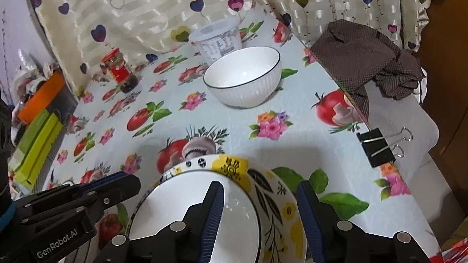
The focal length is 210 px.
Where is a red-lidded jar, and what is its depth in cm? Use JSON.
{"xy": [115, 63], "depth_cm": 46.3}
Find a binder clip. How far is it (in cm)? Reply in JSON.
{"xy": [380, 153], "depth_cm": 20.7}
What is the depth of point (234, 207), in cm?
15.0
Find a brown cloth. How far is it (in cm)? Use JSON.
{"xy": [356, 54], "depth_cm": 55.1}
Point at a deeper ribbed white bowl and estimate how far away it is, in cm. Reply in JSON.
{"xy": [252, 65], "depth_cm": 33.5}
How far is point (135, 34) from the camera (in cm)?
54.5
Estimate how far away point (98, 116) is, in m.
0.501
